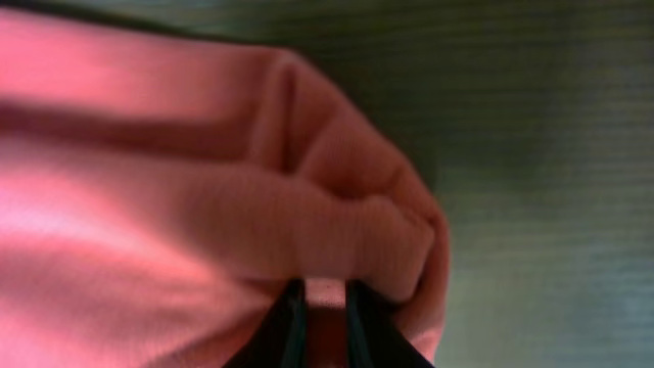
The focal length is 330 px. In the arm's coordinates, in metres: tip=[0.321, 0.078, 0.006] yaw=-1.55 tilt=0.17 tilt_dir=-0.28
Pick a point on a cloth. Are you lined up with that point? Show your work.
Cloth: at (205, 183)
Where the gripper would land: (322, 292)
Offset right in the image ≈ -0.033 m
Offset up in the image ≈ 0.033 m
Image right, in the arm's axes = (cos(yaw), sin(yaw)) = (cos(-1.55), sin(-1.55)) = (0.021, -1.000)
Image up, in the arm's axes = (-sin(yaw), cos(yaw)) = (1.000, 0.021)
Move = offset right * image right + offset up * image up = -0.033 * (0.021, -1.000) + 0.033 * (1.000, 0.021) = (0.032, 0.034) m
Target = tip + move = (0.321, 0.078) + (0.032, 0.034) = (0.353, 0.112) m
Distance to move = sqrt(0.032^2 + 0.034^2) = 0.047 m
Lined up (within 0.02 m)? 0.047 >= 0.02, so no
